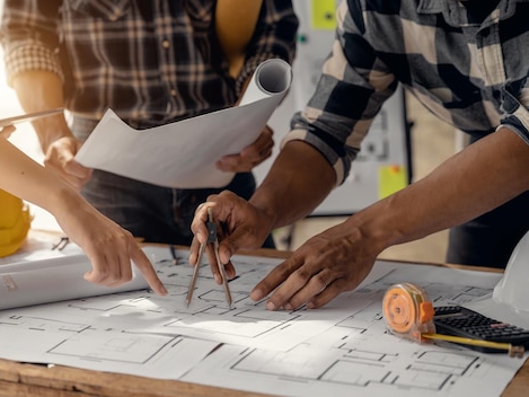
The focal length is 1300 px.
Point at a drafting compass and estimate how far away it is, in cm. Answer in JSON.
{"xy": [200, 258], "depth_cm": 206.9}
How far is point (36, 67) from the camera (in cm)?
258.0
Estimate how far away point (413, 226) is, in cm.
208.4
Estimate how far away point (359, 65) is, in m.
2.378
